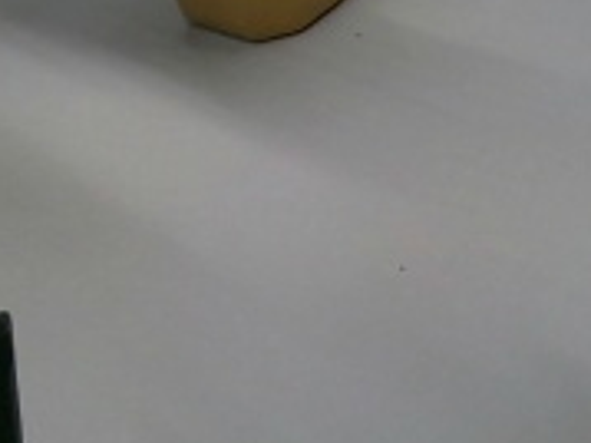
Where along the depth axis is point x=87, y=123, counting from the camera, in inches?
11
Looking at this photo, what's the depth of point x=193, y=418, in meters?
0.18
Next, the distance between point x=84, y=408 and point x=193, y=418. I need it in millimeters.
31
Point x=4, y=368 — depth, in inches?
3
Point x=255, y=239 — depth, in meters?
0.22
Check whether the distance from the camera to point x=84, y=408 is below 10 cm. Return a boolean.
False
